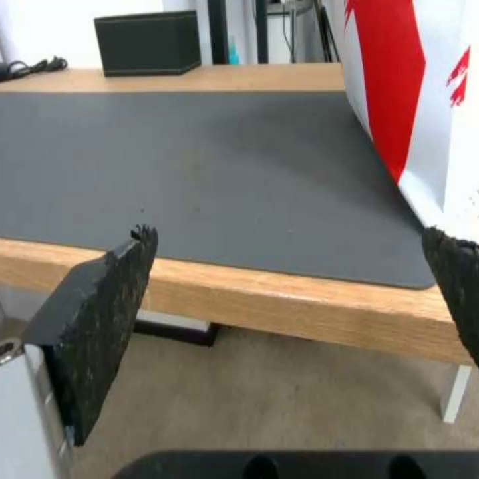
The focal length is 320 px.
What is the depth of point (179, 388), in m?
1.181
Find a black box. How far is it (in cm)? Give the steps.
Pixel: (152, 44)
Edge pixels: (99, 48), (198, 41)
Apparent size = √((198 − 99)² + (48 − 41)²) = 99 px
True size ≈ 23.0 cm
Distance = focal length × true size / apparent size = 320 × 23.0 / 99 = 74.3 cm
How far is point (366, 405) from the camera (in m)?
1.088
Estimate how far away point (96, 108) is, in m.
0.558
